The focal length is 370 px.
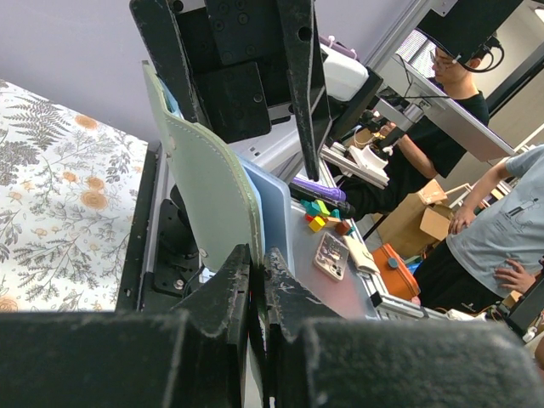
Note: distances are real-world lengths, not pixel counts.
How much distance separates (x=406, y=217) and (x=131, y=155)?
2.864 metres

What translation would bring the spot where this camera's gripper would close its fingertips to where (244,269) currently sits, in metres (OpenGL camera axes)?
(-0.002, 0.000, 0.037)

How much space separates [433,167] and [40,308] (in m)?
1.411

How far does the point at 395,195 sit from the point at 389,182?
63 millimetres

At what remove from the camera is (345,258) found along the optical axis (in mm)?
867

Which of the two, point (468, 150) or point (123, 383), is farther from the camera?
point (468, 150)

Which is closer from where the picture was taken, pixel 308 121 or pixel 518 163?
pixel 308 121

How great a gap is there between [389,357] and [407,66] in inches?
37.92

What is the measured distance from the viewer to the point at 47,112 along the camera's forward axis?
2.113 feet

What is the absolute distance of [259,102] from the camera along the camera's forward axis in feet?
0.787

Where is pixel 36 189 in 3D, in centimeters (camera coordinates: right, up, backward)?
(-33.9, 2.1, -51.0)

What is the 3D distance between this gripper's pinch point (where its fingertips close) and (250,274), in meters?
0.035

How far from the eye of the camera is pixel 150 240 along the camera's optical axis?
0.564 meters

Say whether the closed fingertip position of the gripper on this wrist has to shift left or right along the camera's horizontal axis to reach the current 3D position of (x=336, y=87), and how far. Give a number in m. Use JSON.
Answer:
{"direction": "right", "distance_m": 0.093}

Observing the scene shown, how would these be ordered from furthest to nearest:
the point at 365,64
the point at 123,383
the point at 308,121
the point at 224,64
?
the point at 365,64 → the point at 224,64 → the point at 308,121 → the point at 123,383

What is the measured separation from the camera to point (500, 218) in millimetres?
1410

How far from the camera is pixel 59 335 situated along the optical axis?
0.032m

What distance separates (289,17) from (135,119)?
0.649m

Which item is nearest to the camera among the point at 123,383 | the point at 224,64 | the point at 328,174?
the point at 123,383

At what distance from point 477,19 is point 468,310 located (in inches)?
45.48

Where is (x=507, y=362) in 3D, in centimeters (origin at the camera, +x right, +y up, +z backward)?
(2.1, -1.4, -3.2)

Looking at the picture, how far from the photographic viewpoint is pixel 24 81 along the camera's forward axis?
0.674 metres

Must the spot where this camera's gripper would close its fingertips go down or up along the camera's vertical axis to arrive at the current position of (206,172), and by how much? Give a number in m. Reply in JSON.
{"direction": "up", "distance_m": 0.033}

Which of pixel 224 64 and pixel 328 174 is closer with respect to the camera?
pixel 224 64

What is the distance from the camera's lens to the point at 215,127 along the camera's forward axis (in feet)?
0.806

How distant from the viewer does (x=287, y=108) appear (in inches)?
9.98

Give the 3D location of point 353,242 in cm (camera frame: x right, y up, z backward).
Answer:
(20.7, -9.9, -94.3)
